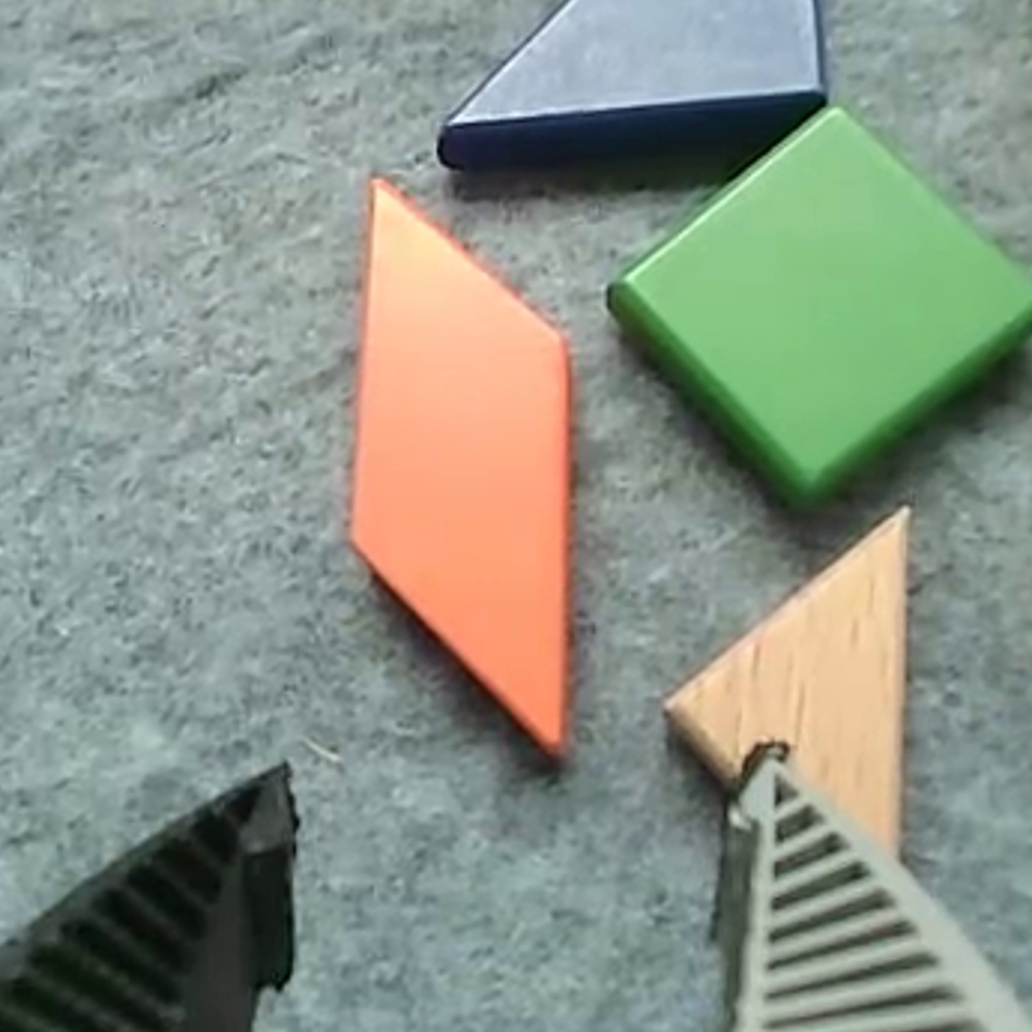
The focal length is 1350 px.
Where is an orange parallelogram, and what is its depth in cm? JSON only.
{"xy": [465, 465], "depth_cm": 15.8}
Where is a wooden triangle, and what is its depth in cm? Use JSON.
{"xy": [824, 683], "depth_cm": 14.6}
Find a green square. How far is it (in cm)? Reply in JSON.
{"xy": [830, 297], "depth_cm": 15.4}
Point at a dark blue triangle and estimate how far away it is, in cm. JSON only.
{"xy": [674, 28], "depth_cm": 16.6}
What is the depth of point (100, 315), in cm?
18.4
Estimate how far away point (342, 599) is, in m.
0.168
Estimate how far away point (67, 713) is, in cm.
17.2
